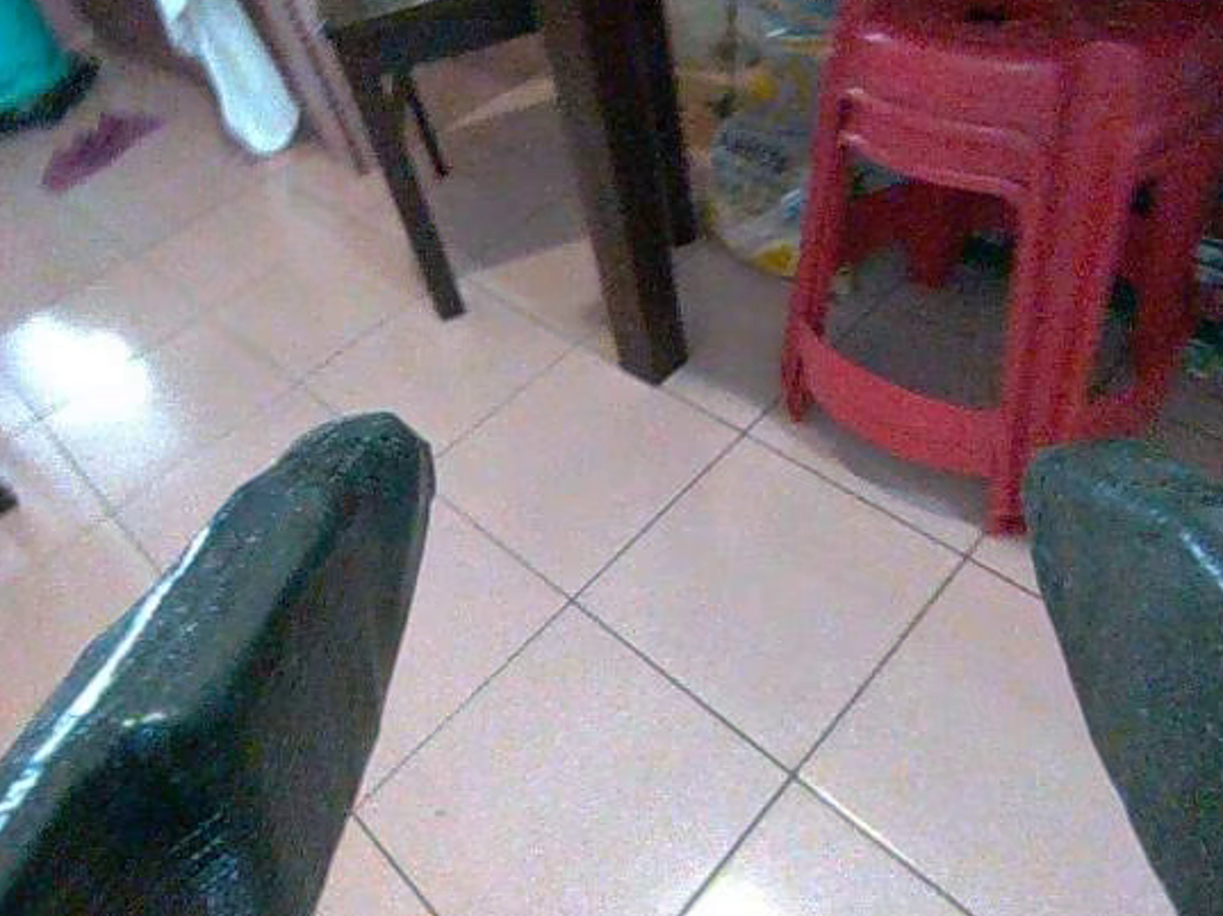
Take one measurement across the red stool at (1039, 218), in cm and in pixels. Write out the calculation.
Actual size ~ 37.1 cm
Opposite edges: (813, 173), (1195, 250)
Size in the image = sqrt((1195 - 813)**2 + (250 - 173)**2) = 390 px
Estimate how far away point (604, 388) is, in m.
1.147
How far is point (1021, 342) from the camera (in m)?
0.768
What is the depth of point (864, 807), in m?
0.766
